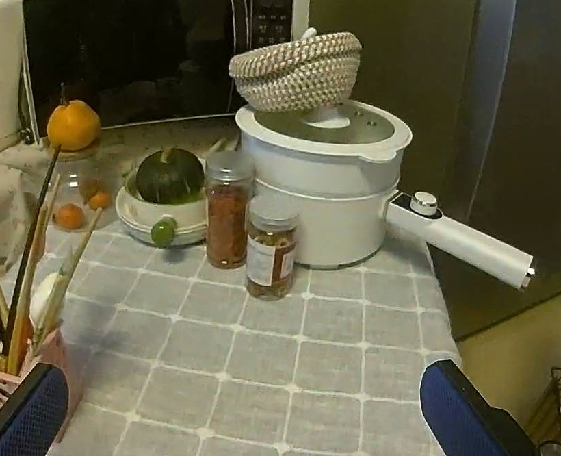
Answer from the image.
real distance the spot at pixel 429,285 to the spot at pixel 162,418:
0.38 metres.
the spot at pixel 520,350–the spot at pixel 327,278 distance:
0.65 metres.
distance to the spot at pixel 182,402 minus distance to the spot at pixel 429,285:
-0.17 metres.
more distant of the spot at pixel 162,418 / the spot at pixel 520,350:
The spot at pixel 520,350.
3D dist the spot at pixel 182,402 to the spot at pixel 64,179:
0.40 metres.
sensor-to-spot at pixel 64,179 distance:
0.58 metres.
